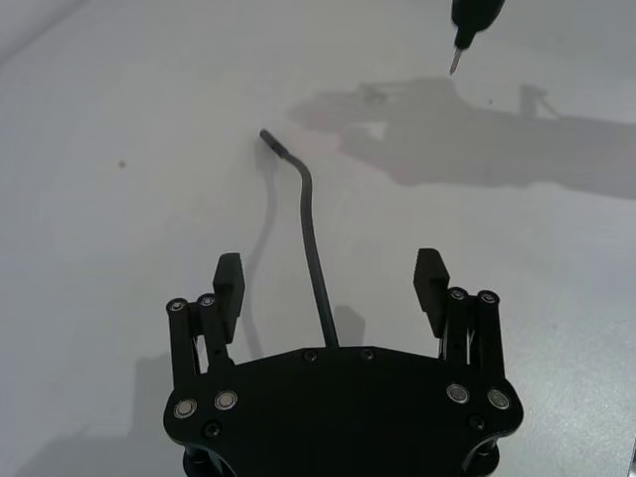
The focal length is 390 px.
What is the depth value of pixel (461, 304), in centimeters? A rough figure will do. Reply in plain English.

Seen from the camera, pixel (461, 304) lies at a depth of 14 centimeters.

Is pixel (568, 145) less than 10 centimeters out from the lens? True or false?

False

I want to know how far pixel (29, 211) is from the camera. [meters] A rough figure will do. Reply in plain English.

Pixel (29, 211) has a depth from the camera of 0.25 meters.

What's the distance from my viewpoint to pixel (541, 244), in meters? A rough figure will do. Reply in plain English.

Pixel (541, 244) sits 0.24 meters from the camera.

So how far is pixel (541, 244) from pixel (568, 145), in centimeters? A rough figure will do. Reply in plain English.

The segment joining pixel (541, 244) and pixel (568, 145) has a length of 9 centimeters.

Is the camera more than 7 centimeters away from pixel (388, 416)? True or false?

True

